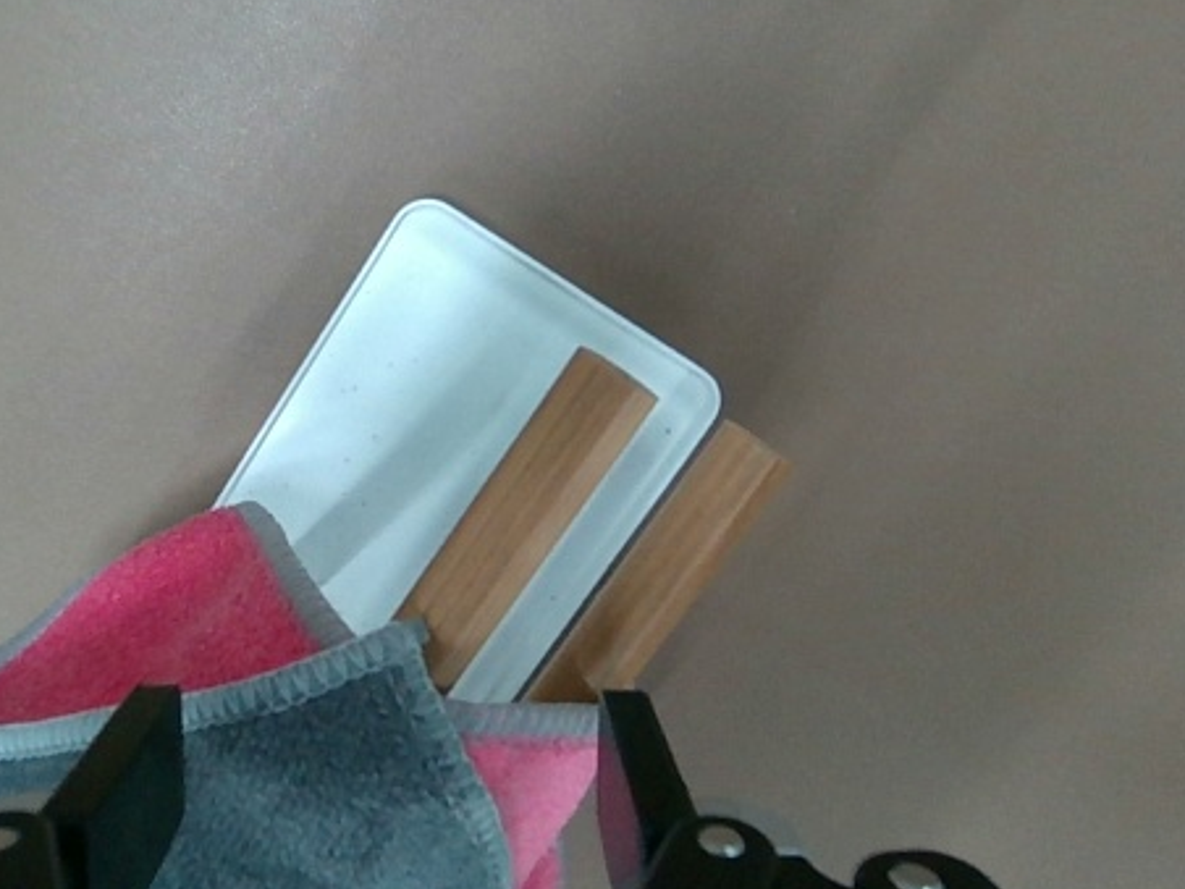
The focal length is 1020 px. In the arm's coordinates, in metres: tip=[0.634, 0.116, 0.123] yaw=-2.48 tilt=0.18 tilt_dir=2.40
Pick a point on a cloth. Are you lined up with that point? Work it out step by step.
Cloth: at (302, 822)
Going straight down, the gripper lands at: (390, 731)
Offset right in the picture ≈ -0.014 m
Offset up in the picture ≈ -0.015 m
Picture right, in the arm's axes = (cos(yaw), sin(yaw)) = (cos(-2.48), sin(-2.48)) = (-0.789, -0.614)
Picture up, in the arm's axes = (-sin(yaw), cos(yaw)) = (0.614, -0.789)
Move = offset right × picture right + offset up × picture up = -0.014 × (-0.789, -0.614) + (-0.015) × (0.614, -0.789) = (0.002, 0.020) m
New position = tip + move = (0.634, 0.116) + (0.002, 0.020) = (0.636, 0.136) m
Distance to move = √(0.002² + 0.020²) = 0.02010 m
Lined up (within 0.02 m)? 0.02010 ≥ 0.02, so no
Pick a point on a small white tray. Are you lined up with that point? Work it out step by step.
Small white tray: at (433, 365)
Going straight down, the gripper lands at: (390, 731)
Offset right in the picture ≈ 0.010 m
Offset up in the picture ≈ 0.025 m
Picture right, in the arm's axes = (cos(yaw), sin(yaw)) = (cos(-2.48), sin(-2.48)) = (-0.789, -0.614)
Picture up, in the arm's axes = (-sin(yaw), cos(yaw)) = (0.614, -0.789)
Move = offset right × picture right + offset up × picture up = 0.010 × (-0.789, -0.614) + 0.025 × (0.614, -0.789) = (0.007, -0.026) m
New position = tip + move = (0.634, 0.116) + (0.007, -0.026) = (0.641, 0.090) m
Distance to move = √(0.007² + (-0.026)²) = 0.027 m
Lined up (within 0.02 m)? 0.027 ≥ 0.02, so no
